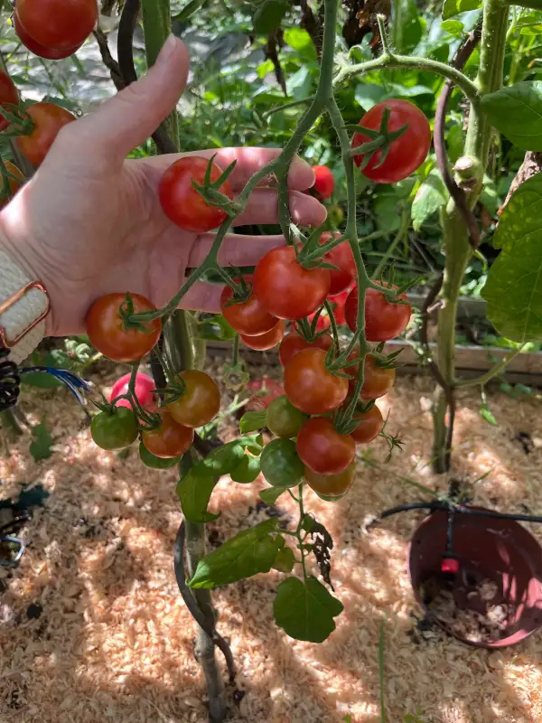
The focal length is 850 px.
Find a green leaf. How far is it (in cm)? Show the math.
Position in the image: (239, 557)
Edges: (189, 585), (279, 535)
Apparent size = sqrt((279 - 189)^2 + (585 - 535)^2) = 103 px
Physical size: about 4.8 cm
Depth = focal length * physical size / apparent size = 850 * 4.8 / 103 = 39.6 cm
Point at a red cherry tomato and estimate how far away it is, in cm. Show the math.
Position in the image: (399, 147)
Edges: (382, 183), (407, 100)
Apparent size = sqrt((407 - 382)^2 + (183 - 100)^2) = 87 px
Physical size: about 3.0 cm
Depth = focal length * physical size / apparent size = 850 * 3.0 / 87 = 29.3 cm
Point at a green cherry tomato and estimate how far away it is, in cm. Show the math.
Position in the image: (281, 464)
Edges: (274, 439), (289, 486)
Apparent size = sqrt((289 - 274)^2 + (486 - 439)^2) = 49 px
Physical size: about 2.0 cm
Depth = focal length * physical size / apparent size = 850 * 2.0 / 49 = 34.7 cm
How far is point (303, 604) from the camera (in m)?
0.430
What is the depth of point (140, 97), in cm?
32.3
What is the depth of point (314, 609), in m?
0.428
